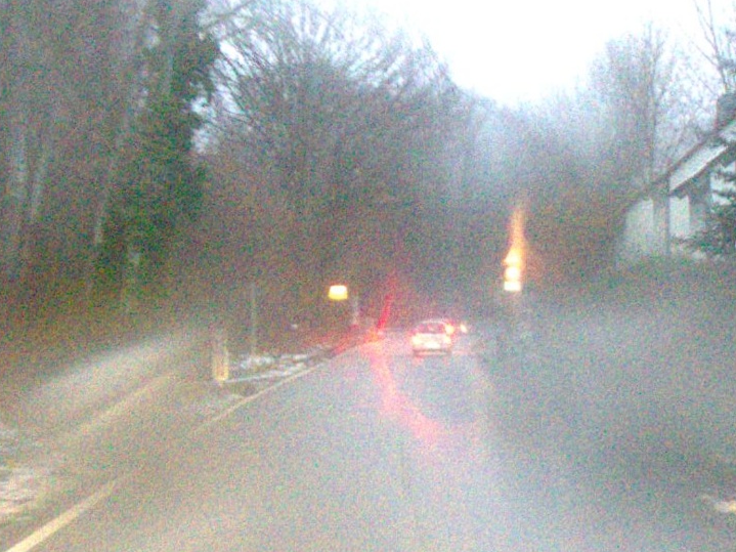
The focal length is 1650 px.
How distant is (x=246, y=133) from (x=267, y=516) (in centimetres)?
2528

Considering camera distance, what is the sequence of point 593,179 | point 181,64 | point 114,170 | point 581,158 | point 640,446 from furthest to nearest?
point 581,158
point 593,179
point 181,64
point 114,170
point 640,446

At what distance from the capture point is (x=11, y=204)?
1110 inches

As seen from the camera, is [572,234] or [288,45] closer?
[288,45]

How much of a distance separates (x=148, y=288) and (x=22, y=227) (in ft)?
31.5

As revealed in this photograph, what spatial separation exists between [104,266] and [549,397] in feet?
104

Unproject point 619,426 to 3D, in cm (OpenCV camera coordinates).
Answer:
(366, 209, 2412)

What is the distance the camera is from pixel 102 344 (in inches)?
1470

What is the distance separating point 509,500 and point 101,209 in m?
19.1

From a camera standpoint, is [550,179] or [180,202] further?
[550,179]

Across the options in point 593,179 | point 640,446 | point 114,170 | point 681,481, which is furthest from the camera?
point 593,179

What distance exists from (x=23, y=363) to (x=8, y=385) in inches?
18.9

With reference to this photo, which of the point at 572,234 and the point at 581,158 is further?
the point at 581,158

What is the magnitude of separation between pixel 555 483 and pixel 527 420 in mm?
50370

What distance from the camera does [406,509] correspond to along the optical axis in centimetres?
1349

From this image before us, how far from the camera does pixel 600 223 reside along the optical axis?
70293 mm

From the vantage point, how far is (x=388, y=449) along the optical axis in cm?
1999

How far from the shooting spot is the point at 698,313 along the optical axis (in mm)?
25706

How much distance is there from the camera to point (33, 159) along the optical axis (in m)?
29.8

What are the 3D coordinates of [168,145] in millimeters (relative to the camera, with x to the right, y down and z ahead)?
(-4423, -2741, 36609)

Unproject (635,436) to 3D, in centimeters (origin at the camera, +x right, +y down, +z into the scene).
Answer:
(356, 205, 2217)

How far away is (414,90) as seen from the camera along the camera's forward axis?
31172 mm

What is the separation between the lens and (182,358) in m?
49.8
